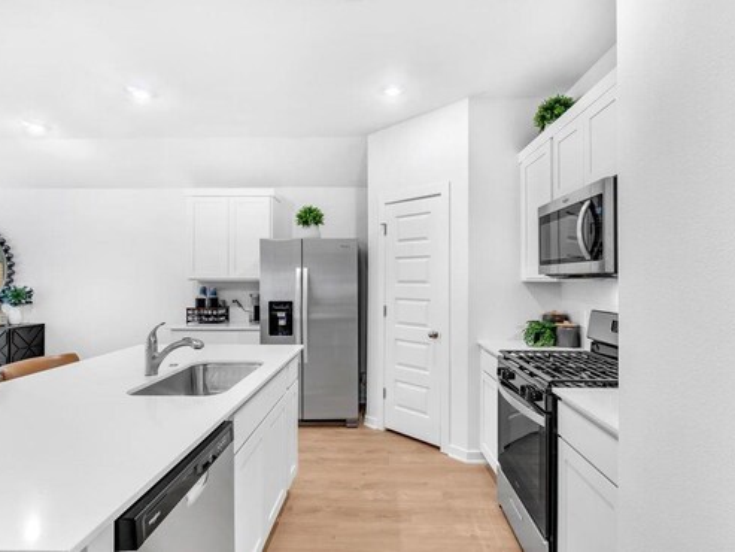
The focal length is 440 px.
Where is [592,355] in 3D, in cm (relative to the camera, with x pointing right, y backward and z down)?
(128, -244, 45)

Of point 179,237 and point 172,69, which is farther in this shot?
point 179,237

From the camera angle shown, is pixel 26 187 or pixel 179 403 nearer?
pixel 179 403

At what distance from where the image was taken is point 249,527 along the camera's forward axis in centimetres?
180

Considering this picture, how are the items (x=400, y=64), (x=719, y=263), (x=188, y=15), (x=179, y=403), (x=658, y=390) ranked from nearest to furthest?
(x=719, y=263), (x=658, y=390), (x=179, y=403), (x=188, y=15), (x=400, y=64)

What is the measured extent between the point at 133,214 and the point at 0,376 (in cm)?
335

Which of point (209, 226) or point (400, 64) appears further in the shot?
point (209, 226)

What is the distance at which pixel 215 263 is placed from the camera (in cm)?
477

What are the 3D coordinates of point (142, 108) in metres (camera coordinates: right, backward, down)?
(-1.86, -3.70, -1.39)

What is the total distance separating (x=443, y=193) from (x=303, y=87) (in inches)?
51.6

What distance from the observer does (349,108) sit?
3.60 meters

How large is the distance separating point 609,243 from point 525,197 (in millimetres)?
1331

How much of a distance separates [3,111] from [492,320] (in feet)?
14.4

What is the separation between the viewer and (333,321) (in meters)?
4.17

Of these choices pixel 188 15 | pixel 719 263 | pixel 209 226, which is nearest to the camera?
pixel 719 263

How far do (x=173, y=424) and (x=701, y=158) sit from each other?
147 cm

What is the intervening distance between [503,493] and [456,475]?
616 mm

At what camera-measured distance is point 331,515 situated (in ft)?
8.24

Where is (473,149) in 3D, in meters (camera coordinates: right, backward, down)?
(0.81, -3.30, -0.96)

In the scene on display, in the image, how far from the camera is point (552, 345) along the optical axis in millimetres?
2901

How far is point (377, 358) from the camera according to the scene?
157 inches

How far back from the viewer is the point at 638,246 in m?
1.01

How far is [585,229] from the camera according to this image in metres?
1.92
